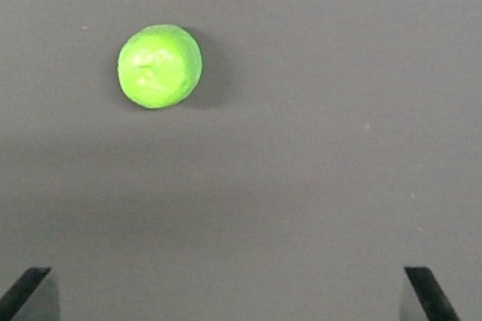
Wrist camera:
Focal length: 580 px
### would the apple seen at (161, 66) be more than 15 cm across
Write 1 for yes and 0 for no.
0

